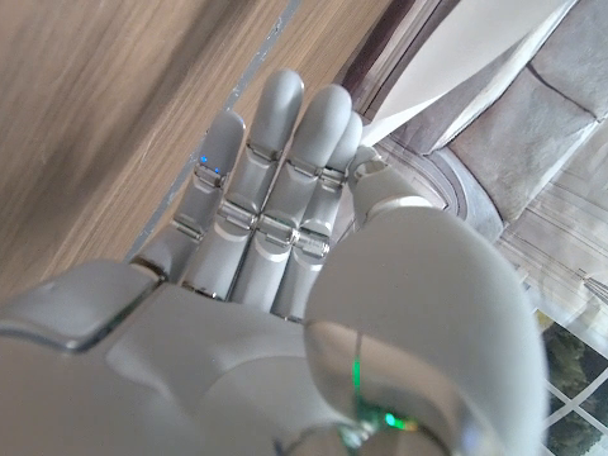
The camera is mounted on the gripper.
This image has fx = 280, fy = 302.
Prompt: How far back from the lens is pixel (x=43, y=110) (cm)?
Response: 12.7 centimetres

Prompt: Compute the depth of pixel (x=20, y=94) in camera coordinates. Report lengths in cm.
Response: 11.6 centimetres

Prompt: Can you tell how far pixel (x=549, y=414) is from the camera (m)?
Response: 0.506 metres

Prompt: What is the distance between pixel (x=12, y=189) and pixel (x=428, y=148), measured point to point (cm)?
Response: 53.0 centimetres

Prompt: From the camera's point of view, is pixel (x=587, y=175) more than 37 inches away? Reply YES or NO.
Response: NO

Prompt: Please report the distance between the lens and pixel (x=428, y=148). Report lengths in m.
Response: 0.507 metres

